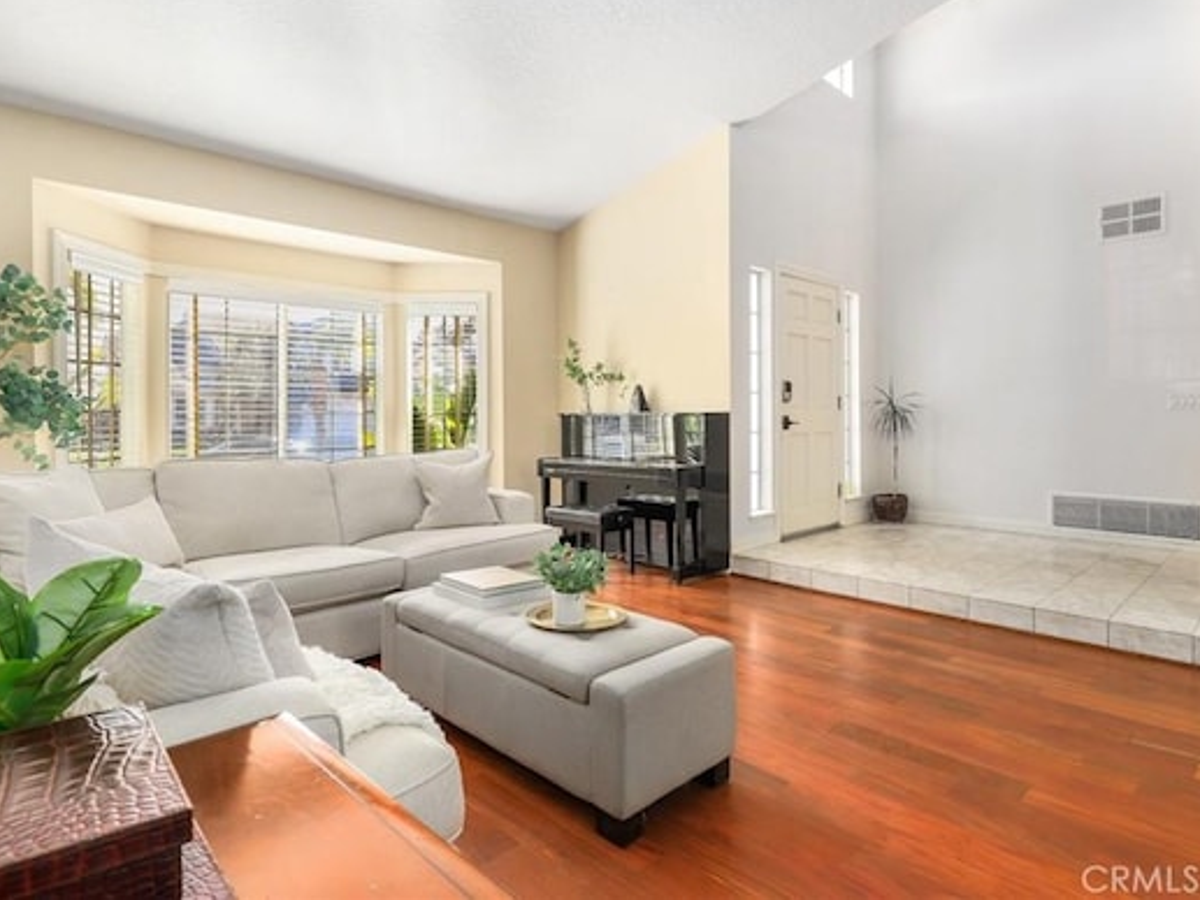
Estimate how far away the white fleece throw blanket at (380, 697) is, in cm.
153.4
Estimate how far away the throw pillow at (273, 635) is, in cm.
144.0
